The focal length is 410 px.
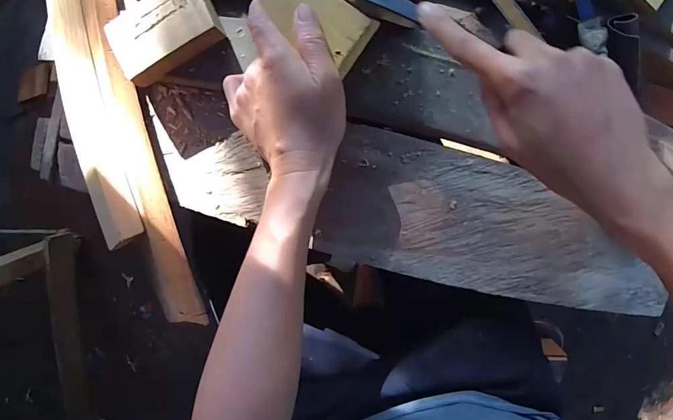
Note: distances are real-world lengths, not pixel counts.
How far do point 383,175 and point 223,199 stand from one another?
14.6 cm

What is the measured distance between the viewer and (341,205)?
0.359 metres

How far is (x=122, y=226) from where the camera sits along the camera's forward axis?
1.049 ft

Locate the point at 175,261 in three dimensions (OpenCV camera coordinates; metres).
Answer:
(-0.145, 0.045, 0.347)

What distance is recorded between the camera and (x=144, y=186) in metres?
0.334

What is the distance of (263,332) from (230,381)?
0.040m

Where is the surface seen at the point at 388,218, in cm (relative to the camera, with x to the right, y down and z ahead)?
(4.5, 0.7, 35.6)

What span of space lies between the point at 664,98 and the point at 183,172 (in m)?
0.553

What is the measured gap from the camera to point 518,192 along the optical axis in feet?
1.136

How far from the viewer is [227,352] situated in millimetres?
248

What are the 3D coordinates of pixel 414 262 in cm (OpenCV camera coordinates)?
(6.9, 4.6, 35.9)

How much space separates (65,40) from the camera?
0.320 m

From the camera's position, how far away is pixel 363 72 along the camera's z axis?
0.334 meters

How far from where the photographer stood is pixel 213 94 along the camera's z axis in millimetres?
353

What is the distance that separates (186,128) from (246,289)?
0.582ft

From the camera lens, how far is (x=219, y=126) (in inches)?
14.07
